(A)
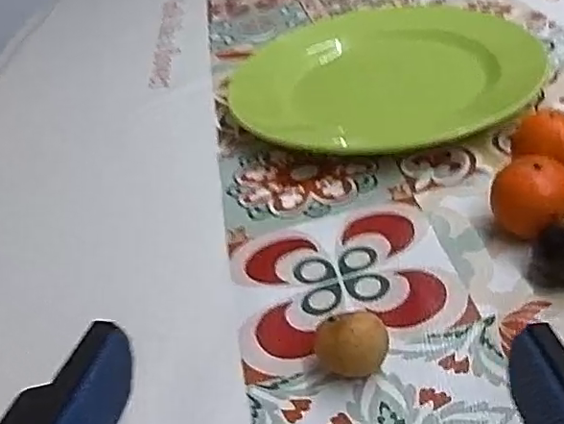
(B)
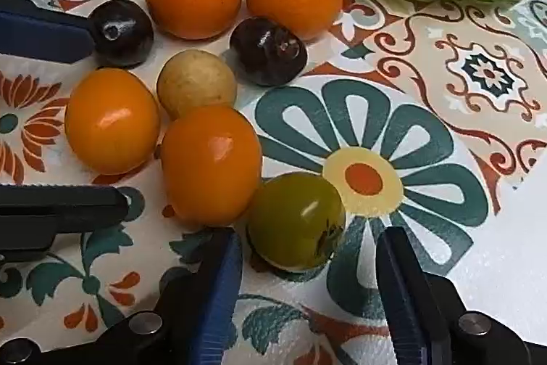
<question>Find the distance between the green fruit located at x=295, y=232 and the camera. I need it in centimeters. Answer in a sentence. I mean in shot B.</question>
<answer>Relative to the camera, the green fruit located at x=295, y=232 sits at a depth of 11.3 cm.</answer>
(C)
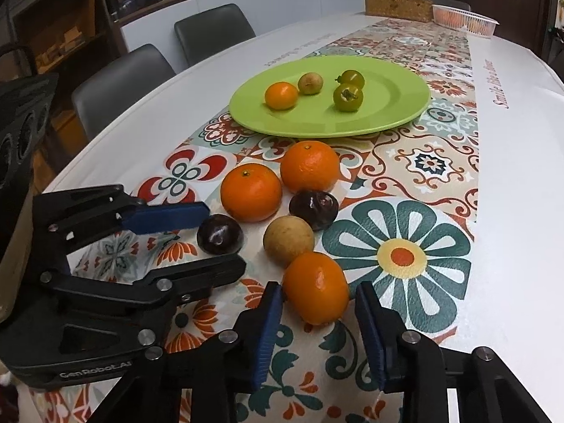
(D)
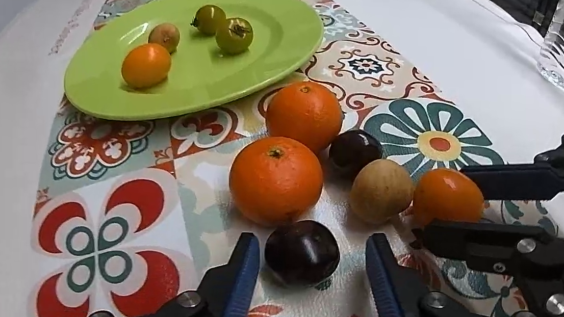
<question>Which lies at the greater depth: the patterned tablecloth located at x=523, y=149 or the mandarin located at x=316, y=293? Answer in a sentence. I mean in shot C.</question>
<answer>As for the patterned tablecloth located at x=523, y=149 and the mandarin located at x=316, y=293, the farther away is the patterned tablecloth.</answer>
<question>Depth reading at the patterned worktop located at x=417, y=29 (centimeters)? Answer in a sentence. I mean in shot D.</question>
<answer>The camera sees the patterned worktop located at x=417, y=29 at a depth of 29.3 cm.</answer>
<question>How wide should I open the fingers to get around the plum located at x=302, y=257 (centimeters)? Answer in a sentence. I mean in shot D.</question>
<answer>The span of the plum located at x=302, y=257 from edge to edge is 2.9 cm.</answer>
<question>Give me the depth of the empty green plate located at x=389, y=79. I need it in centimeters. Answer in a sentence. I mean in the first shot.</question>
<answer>Along the camera's viewing axis, the empty green plate located at x=389, y=79 is 40.4 cm out.</answer>
